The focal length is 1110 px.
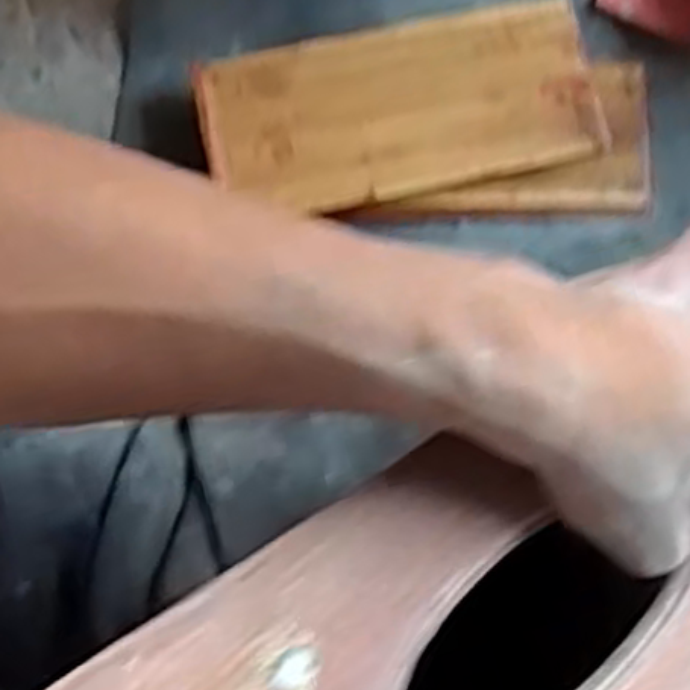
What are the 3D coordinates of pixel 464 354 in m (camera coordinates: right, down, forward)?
(0.030, 0.002, 0.271)

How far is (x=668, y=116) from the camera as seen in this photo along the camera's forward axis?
0.725 meters

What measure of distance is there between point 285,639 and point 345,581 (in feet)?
0.070

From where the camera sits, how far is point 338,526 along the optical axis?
0.295 meters

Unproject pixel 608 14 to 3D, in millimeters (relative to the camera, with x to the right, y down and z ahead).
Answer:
(178, -223, 739)

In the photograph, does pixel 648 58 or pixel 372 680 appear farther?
pixel 648 58

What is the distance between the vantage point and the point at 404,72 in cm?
73.3

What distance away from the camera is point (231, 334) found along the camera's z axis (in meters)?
0.270

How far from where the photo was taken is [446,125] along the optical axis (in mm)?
723

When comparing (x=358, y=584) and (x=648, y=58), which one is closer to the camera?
(x=358, y=584)

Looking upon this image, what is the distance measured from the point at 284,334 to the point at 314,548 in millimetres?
60

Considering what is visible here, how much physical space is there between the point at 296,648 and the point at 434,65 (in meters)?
0.525

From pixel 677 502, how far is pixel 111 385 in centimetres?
15.3

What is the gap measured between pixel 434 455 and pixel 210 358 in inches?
2.96

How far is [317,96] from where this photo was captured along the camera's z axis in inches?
28.95

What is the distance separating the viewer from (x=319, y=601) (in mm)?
285

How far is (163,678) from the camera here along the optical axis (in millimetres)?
265

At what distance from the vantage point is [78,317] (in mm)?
266

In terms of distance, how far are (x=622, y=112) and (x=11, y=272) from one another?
547 millimetres

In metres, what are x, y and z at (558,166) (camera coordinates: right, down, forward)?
(0.139, -0.116, 0.714)
